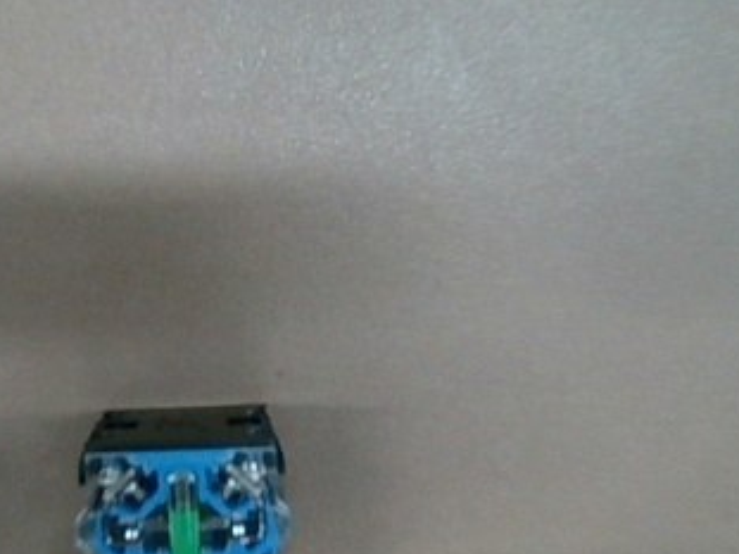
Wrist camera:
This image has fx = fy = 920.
What's the distance to the point at (x=352, y=200) from the camera position?
Approximately 18.0 cm

Please tell me the depth of the point at (x=471, y=203) as seen from the camera.
Approximately 18.3 cm

From this vantage point, how far off is the point at (x=43, y=122)?
Approximately 16.9 cm

What distance separates the point at (x=352, y=200) from the point at (x=607, y=543)?
Approximately 9.0 cm

So how far away from us is the point at (x=571, y=167) in this picture?
Approximately 18.5 cm

Check whether the distance from the camera to the point at (x=687, y=84) is below 46 cm.
Yes

